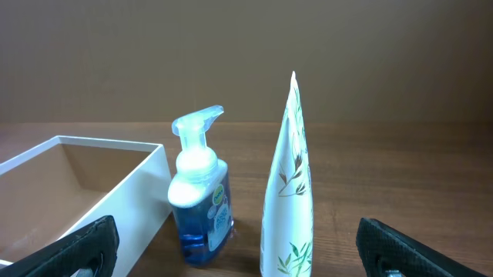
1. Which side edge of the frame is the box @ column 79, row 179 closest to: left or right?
left
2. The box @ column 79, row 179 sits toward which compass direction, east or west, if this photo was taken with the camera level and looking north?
west
